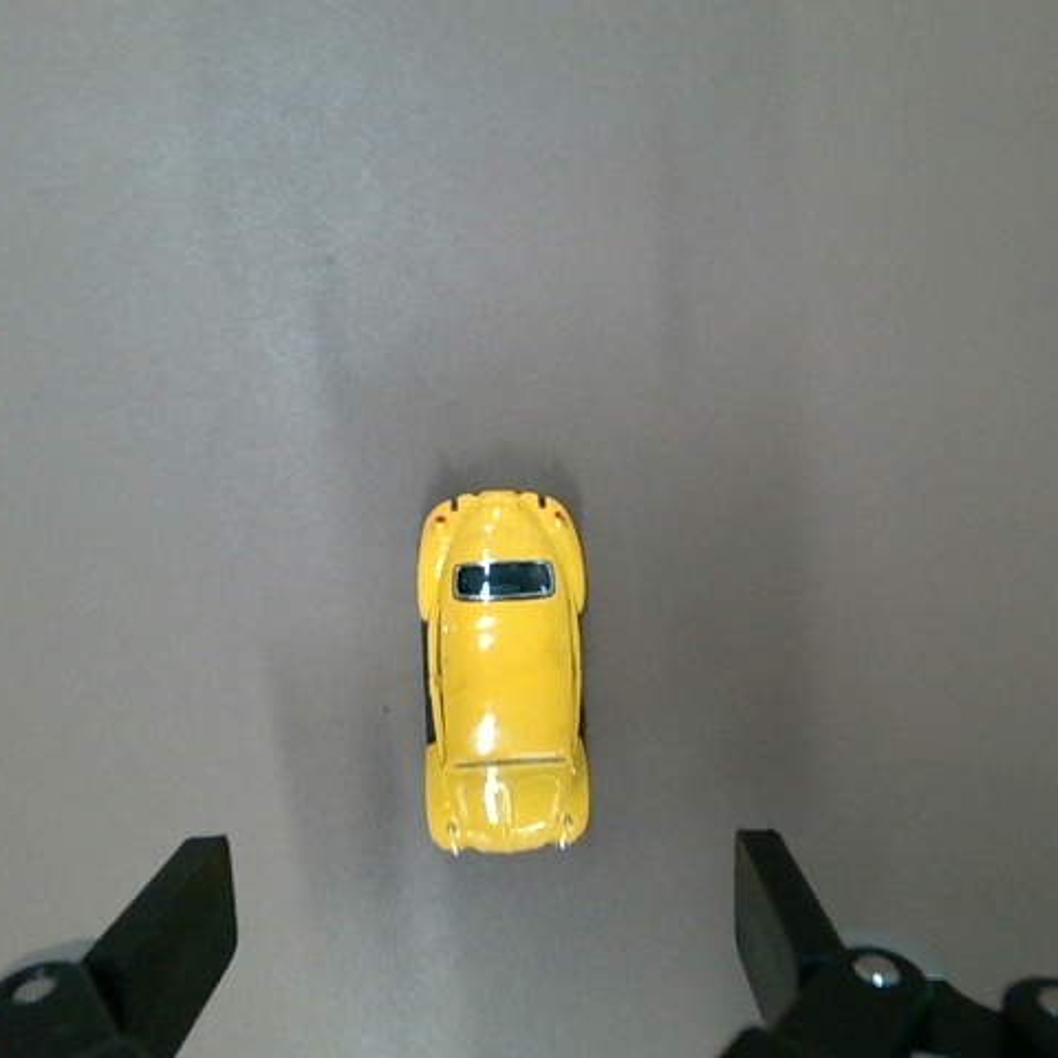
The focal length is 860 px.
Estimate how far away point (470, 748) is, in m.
0.223
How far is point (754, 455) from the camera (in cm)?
25.7
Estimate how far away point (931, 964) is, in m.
0.287
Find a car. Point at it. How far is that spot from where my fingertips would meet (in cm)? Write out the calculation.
Where the fingertips would meet: at (487, 843), depth ≈ 16.4 cm
Car: at (501, 702), depth ≈ 22.1 cm
Forward = object depth − fingertip depth = 22.1 − 16.4 = 5.7 cm
Right of the fingertips ≈ 0.0 cm
Down from the fingertips ≈ -1.6 cm
Distance = √(forward² + right² + down²) = √(5.7² + 0.0² + (-1.6)²) = 5.9 cm
